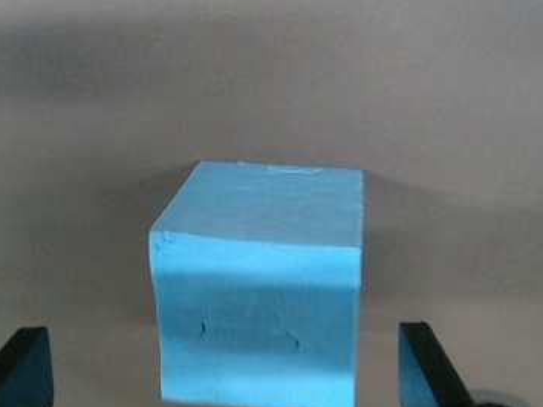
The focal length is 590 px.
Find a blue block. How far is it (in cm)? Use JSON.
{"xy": [256, 244], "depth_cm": 15.3}
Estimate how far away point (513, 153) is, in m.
0.20
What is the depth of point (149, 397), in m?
0.26
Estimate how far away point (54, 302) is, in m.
0.25
